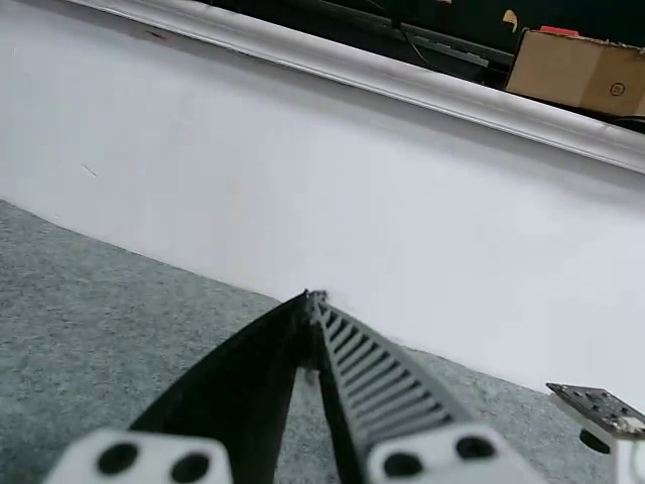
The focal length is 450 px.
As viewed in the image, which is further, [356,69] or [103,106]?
[103,106]

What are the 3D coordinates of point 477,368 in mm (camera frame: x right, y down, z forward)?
(162, 130, 474)

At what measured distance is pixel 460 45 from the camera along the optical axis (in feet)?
1.55

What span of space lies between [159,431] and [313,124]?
1.230 ft

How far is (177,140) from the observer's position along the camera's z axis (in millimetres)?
450

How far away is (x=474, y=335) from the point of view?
1.527 ft

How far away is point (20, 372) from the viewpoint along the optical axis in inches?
11.62

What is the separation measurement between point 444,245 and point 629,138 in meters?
0.17

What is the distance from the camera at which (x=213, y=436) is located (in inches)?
3.34

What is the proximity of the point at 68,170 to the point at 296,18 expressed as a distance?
0.28 m

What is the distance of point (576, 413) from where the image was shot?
0.17 m

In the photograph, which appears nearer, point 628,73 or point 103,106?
point 628,73

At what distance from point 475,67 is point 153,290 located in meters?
0.39

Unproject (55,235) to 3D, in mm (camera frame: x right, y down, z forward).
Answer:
(-275, -9, 473)

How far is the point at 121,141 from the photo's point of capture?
1.503 ft

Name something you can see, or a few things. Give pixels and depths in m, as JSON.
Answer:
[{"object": "white wall", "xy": [403, 182], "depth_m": 0.432}]

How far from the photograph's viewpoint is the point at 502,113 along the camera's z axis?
0.38 metres
